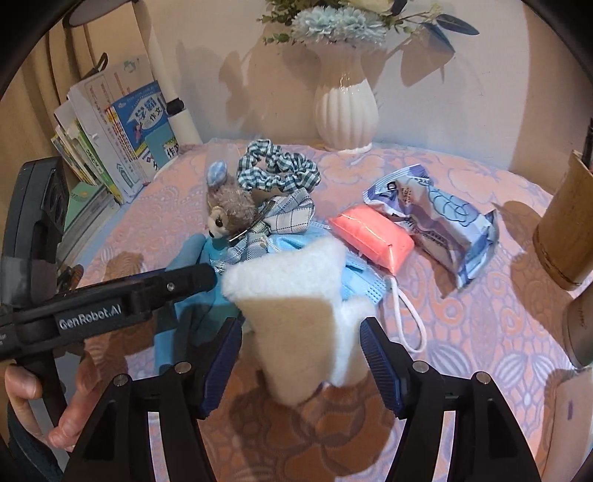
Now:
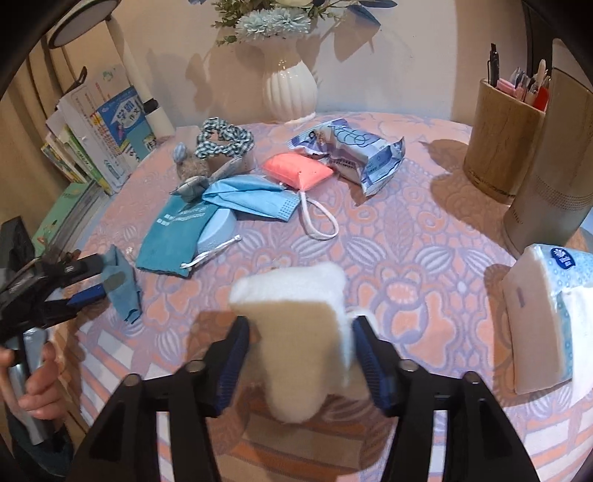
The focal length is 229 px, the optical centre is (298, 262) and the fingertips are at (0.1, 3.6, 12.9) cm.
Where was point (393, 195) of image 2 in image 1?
[479, 285]
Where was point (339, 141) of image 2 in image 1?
[436, 210]
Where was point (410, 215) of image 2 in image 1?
[494, 313]
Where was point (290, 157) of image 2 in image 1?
[371, 217]
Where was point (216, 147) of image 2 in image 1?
[268, 177]
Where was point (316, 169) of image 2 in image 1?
[403, 242]
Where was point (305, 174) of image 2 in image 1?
[395, 250]
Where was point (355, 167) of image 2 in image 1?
[447, 247]
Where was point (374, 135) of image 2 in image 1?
[473, 207]
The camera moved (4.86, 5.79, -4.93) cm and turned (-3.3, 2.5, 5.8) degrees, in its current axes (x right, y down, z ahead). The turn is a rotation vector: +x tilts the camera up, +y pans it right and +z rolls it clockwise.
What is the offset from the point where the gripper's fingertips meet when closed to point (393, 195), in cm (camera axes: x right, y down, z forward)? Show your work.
Same point in image 1: (479, 285)
Lens distortion: too large to triangulate
Depth ≈ 19.6 cm
Right of the camera ≈ 8.9 cm
Down from the camera ≈ -6.2 cm
Offset = (right, down, depth) - fingertips = (8.9, -6.2, 19.6) - (0.1, 3.6, 12.9) = (8.8, -9.8, 6.7) cm
Would the fingertips close on that exact spot? no
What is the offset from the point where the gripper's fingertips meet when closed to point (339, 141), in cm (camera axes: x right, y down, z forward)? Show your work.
Same point in image 1: (436, 210)
Lens distortion: too large to triangulate
Depth ≈ 18.8 cm
Right of the camera ≈ 3.7 cm
Down from the camera ≈ -11.2 cm
Offset = (right, down, depth) - fingertips = (3.7, -11.2, 18.8) - (0.1, 3.6, 12.9) = (3.6, -14.8, 5.9) cm
Would the fingertips close on that exact spot? no
